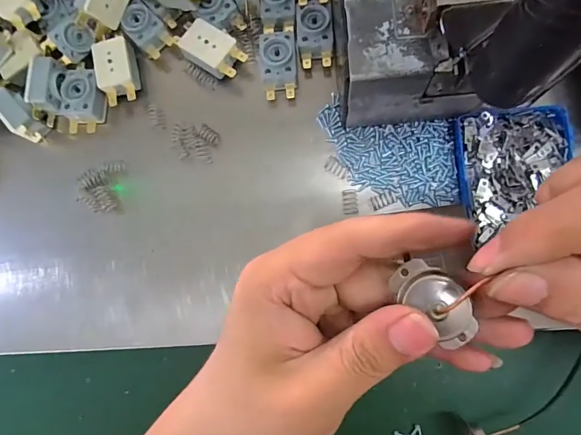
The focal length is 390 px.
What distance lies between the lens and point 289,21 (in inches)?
11.50

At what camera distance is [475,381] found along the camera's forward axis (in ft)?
0.900

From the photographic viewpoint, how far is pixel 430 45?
0.207m

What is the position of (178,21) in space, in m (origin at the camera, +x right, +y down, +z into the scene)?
(-0.089, -0.155, 0.308)

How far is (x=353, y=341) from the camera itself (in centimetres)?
14.1

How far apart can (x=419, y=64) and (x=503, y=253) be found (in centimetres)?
12.9

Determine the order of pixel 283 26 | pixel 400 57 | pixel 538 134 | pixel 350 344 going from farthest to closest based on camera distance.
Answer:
pixel 283 26 > pixel 538 134 > pixel 400 57 > pixel 350 344

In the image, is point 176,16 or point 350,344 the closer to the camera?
point 350,344

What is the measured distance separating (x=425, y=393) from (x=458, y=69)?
21.7cm

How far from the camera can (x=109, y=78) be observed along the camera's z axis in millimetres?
292

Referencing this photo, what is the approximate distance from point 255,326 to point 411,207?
16.3 cm

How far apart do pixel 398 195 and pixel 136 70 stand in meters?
0.220

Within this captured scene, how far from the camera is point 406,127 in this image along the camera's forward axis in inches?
10.90

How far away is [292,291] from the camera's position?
149 mm

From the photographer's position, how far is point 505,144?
262mm

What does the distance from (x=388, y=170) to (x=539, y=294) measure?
0.561ft

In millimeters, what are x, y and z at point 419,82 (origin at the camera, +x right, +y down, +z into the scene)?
(73, -76, 218)

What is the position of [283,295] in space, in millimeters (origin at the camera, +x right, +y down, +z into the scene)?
(-3, 30, 149)

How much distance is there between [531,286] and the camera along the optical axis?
0.375 feet

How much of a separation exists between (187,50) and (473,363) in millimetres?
272

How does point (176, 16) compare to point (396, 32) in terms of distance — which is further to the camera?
point (176, 16)

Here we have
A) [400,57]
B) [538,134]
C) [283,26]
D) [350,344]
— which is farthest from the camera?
[283,26]
